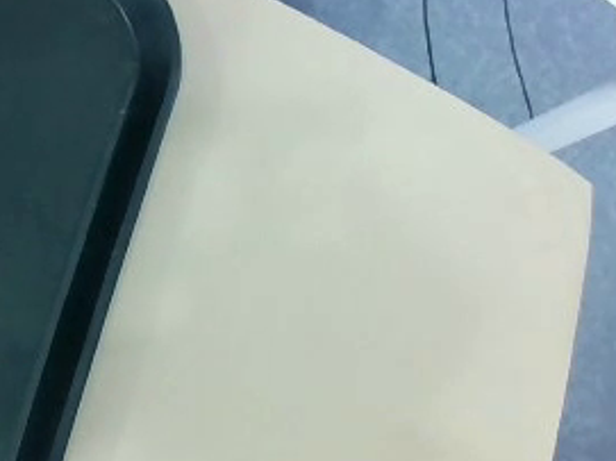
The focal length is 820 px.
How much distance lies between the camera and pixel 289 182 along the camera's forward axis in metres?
0.343

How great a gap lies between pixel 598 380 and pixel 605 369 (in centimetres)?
3.2

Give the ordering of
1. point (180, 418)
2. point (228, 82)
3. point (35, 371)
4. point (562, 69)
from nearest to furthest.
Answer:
point (35, 371) < point (180, 418) < point (228, 82) < point (562, 69)

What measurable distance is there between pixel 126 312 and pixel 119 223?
0.113 ft

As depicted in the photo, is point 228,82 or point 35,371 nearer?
point 35,371

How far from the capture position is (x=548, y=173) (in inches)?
16.40

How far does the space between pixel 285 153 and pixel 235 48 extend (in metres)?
0.050

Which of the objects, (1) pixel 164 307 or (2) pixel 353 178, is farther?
(2) pixel 353 178

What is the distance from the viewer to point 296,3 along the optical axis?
138.9 centimetres

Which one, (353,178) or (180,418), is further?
(353,178)

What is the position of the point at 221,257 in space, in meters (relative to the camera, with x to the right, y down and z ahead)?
(-0.034, 0.011, 0.322)

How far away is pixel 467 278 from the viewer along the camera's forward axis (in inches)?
14.77

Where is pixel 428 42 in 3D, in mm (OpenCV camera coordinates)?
(230, -352, 1507)

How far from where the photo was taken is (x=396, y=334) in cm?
35.1

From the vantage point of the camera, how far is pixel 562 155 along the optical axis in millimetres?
1584

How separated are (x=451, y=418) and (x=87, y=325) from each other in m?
0.169

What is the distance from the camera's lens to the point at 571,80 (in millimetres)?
1665

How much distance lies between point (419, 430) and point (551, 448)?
8.0 centimetres

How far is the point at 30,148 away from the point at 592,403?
139.7 cm

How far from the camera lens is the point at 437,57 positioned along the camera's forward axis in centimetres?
150.5

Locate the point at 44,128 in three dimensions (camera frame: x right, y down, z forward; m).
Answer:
(-0.098, -0.039, 0.296)

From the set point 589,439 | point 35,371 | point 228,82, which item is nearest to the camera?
point 35,371

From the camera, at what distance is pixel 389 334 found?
1.146ft
